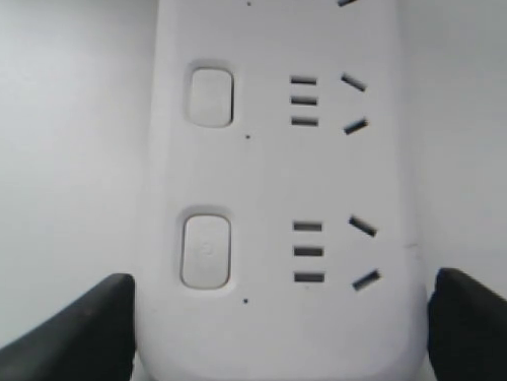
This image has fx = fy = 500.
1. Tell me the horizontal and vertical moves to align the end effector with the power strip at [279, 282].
0.2 centimetres to the left and 1.1 centimetres up should do it.
